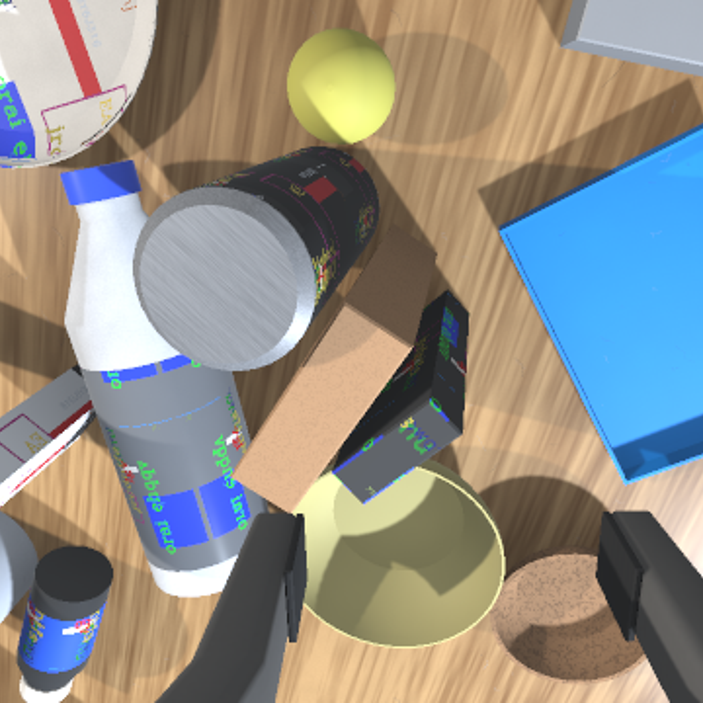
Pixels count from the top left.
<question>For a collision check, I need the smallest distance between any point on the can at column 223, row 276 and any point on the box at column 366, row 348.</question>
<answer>4 millimeters</answer>
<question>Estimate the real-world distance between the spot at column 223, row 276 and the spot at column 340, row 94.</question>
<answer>103 millimeters</answer>
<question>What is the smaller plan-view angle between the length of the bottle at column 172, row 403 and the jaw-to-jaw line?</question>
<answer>81°</answer>
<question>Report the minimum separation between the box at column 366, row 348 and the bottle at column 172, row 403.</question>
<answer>33 millimeters</answer>
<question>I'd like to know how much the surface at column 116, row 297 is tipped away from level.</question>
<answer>29°</answer>
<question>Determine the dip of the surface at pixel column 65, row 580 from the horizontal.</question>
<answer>90°</answer>
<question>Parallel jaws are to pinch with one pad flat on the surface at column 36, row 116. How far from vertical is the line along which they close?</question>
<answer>0°</answer>
